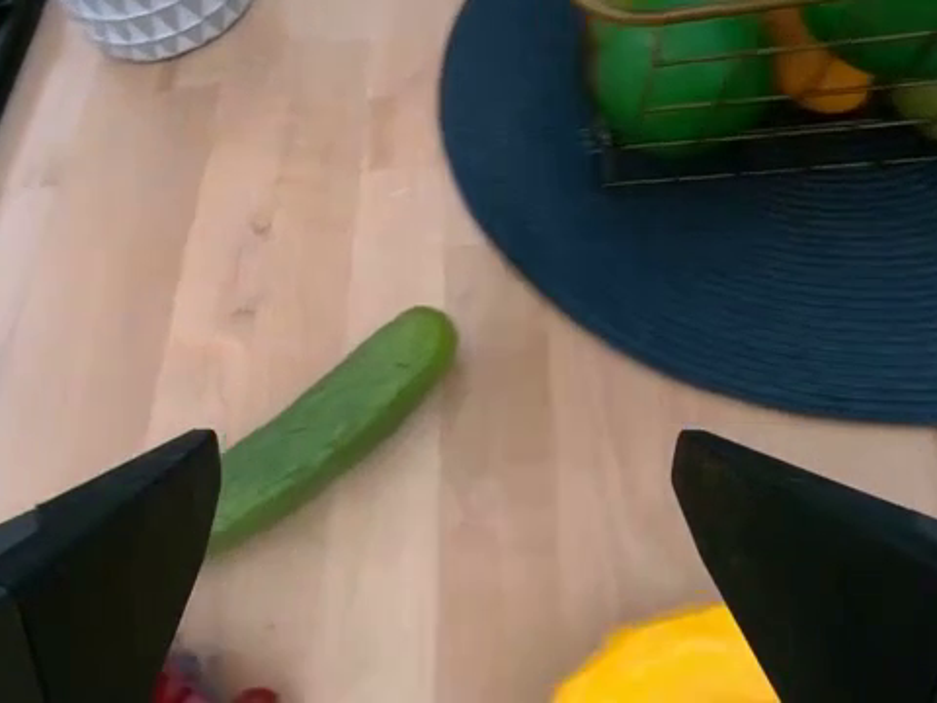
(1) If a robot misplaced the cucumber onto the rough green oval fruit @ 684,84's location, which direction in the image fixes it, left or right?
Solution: left
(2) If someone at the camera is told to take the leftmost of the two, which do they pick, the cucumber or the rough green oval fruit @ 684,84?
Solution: the cucumber
